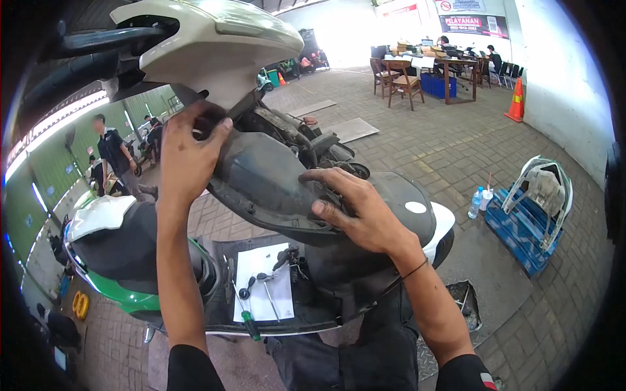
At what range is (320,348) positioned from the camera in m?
0.49

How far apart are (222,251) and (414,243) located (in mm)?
752

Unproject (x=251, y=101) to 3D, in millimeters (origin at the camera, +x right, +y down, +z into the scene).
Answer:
(-102, -149, 291)

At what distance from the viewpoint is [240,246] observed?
778 mm

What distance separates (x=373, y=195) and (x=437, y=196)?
4.022 feet

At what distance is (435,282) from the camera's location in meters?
0.23

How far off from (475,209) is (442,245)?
62.2 cm

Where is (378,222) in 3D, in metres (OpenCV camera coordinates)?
(0.079, 0.036, 0.235)

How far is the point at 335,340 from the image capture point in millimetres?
714

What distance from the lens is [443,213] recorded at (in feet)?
1.91

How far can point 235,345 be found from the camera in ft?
2.57

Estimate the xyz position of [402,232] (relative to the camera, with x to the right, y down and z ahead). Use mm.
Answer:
(115, 51, 242)

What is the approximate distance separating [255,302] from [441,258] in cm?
73.1

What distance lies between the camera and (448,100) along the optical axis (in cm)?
244.9

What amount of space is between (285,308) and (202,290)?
0.32 meters

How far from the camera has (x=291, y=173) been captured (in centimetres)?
27.6

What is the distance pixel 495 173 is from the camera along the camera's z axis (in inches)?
46.40
